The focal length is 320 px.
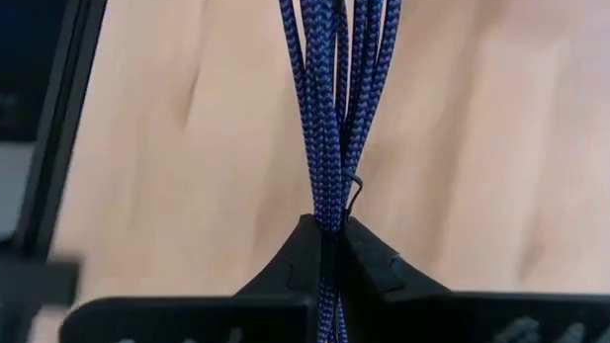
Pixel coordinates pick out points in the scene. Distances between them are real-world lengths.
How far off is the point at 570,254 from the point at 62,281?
0.861 feet

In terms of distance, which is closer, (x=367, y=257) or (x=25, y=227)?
(x=367, y=257)

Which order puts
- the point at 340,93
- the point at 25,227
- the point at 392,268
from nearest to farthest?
the point at 392,268 → the point at 340,93 → the point at 25,227

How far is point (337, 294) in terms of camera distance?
0.09 metres

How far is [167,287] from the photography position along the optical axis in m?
0.16

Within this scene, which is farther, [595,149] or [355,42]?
[595,149]

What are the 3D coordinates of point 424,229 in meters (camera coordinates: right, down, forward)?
(0.062, 0.030, 0.166)

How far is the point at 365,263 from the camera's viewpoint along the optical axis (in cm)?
7.2

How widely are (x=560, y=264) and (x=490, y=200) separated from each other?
0.05m

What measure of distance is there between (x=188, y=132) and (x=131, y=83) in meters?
0.04

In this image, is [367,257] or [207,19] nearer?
[367,257]

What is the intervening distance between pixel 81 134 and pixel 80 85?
0.03 meters

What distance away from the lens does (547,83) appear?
169mm

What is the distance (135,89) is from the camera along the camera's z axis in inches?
6.50

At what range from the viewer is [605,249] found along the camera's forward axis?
0.550 ft

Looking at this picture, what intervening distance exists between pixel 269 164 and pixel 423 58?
0.10 m

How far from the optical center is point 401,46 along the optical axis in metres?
0.17

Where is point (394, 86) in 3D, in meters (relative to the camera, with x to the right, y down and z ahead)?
(0.047, -0.044, 0.167)

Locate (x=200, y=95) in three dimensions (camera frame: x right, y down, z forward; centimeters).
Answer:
(-5.4, -3.9, 16.6)

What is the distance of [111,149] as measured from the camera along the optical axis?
0.539 feet

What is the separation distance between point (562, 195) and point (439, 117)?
76 millimetres

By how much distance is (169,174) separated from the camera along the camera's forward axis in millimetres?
165

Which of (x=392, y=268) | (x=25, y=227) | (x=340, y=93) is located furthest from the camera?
(x=25, y=227)
